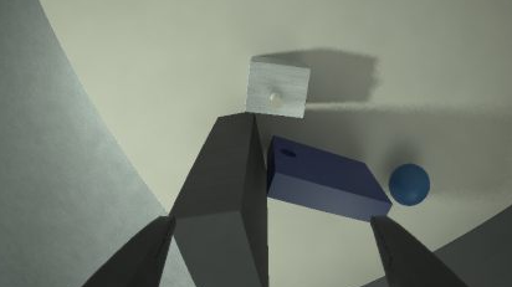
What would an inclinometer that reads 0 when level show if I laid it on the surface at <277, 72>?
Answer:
0°
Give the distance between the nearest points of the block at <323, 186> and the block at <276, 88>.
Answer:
2 inches
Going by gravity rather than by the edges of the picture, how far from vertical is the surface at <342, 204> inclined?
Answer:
90°
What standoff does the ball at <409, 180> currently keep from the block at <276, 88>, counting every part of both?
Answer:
7 inches
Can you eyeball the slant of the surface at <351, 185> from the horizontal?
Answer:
90°
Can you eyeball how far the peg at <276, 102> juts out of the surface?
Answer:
1 inch
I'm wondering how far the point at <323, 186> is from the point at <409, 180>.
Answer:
6 inches
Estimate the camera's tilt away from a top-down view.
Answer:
20°
